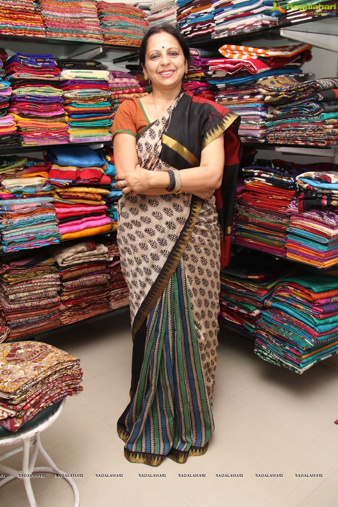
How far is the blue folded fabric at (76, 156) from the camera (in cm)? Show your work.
Opposite edges: (49, 159), (102, 158)
Physical size: about 30.7 cm
Size in the image = sqrt((102 - 49)^2 + (159 - 158)^2) = 53 px
Focal length: about 430 px
Distance from the camera = focal length * physical size / size in the image = 430 * 30.7 / 53 = 249.1 cm
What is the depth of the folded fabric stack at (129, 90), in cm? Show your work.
Opposite edges: (115, 70), (115, 113)
Physical size: about 26.1 cm
Size in the image = 113 - 70 = 43 px
Distance from the camera = focal length * physical size / size in the image = 430 * 26.1 / 43 = 261.0 cm
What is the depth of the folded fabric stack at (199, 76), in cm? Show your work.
Opposite edges: (204, 48), (198, 96)
Physical size: about 28.2 cm
Size in the image = sqrt((204 - 198)^2 + (96 - 48)^2) = 48 px
Distance from the camera = focal length * physical size / size in the image = 430 * 28.2 / 48 = 252.6 cm
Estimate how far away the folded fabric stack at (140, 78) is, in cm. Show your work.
Opposite edges: (129, 64), (150, 92)
Physical size: about 23.2 cm
Size in the image = sqrt((150 - 129)^2 + (92 - 64)^2) = 35 px
Distance from the camera = focal length * physical size / size in the image = 430 * 23.2 / 35 = 285.0 cm
